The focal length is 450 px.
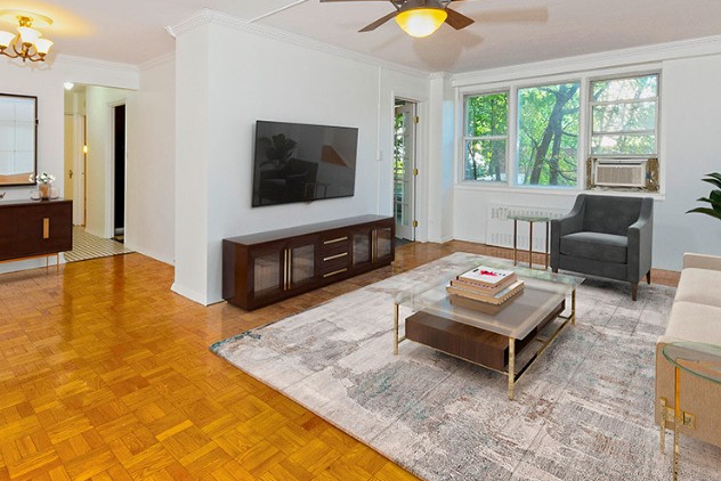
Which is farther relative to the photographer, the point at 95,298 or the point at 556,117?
the point at 556,117

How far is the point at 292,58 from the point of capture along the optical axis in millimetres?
4483

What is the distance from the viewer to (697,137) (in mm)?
4739

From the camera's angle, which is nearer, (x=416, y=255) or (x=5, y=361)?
(x=5, y=361)

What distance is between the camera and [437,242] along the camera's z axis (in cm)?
675

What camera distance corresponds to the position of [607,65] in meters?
5.14

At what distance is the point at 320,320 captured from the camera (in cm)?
365

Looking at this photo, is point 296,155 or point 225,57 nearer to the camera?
point 225,57

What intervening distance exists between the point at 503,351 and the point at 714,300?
1.49m

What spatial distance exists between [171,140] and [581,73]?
5081 mm

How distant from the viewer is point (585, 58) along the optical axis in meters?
5.23

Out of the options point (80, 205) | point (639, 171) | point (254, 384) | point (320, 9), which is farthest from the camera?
point (80, 205)

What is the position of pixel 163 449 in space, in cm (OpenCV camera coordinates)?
(-90, 94, 214)

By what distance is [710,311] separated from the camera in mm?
2594

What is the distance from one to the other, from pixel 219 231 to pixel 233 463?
2.43 meters

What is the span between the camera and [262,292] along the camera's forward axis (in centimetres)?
398

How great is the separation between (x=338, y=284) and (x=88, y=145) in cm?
518

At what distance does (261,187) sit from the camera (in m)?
4.35

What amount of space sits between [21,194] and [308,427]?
193 inches

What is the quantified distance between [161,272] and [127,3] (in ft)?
9.37

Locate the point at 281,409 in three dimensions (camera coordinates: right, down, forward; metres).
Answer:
(-0.42, 0.88, 2.45)

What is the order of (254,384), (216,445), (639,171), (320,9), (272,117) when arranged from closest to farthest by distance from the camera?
(216,445)
(254,384)
(320,9)
(272,117)
(639,171)

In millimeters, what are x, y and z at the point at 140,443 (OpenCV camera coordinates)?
(-1020, 932, 2177)
